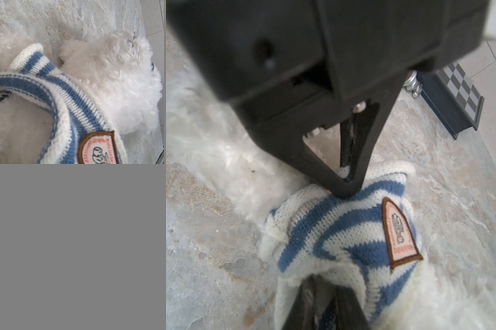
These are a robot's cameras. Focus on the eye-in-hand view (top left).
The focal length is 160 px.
- deeper of the brown-edged badge at pixel <100, 159> and the spot at pixel <6, 64>: the spot at pixel <6, 64>
- distance the brown-edged badge at pixel <100, 159> to the blue-and-white striped shirt at pixel <71, 104>: 3.7 centimeters
- depth at the blue-and-white striped shirt at pixel <71, 104>: 10.8 centimeters
- depth of the spot at pixel <130, 21>: 52.8 centimeters
- the spot at pixel <78, 20> range from camera: 29.1 centimeters
- camera depth of the spot at pixel <56, 125>: 8.4 centimeters
